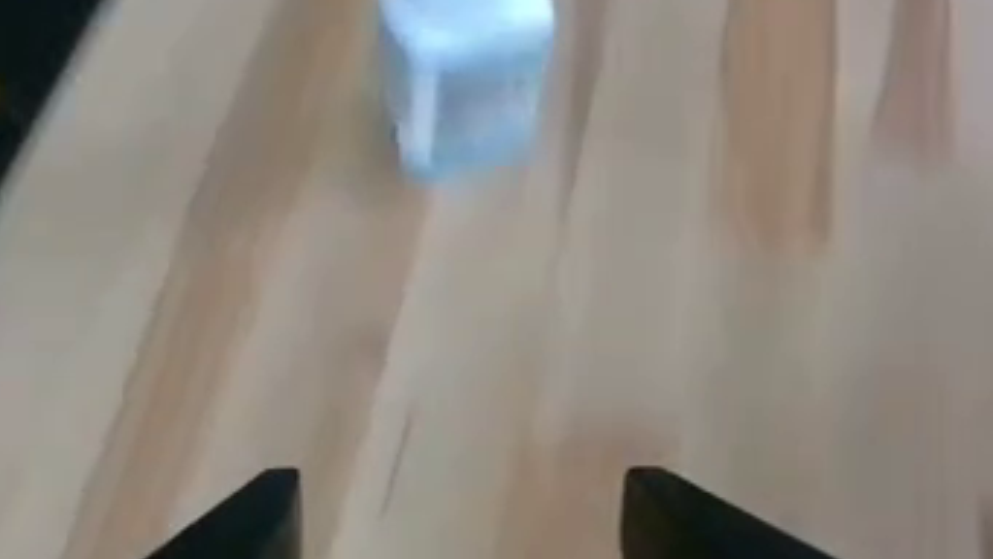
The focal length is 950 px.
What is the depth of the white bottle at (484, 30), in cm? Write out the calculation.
Real size ~ 5.2 cm
Endpoints: (382, 30), (554, 30)
Size in pixels = 554 - 382 = 172 px
Depth = focal length * real size / size in pixels = 950 * 5.2 / 172 = 28.7 cm
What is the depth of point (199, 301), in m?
0.308
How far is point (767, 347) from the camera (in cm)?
30.5
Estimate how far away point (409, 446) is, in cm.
28.7
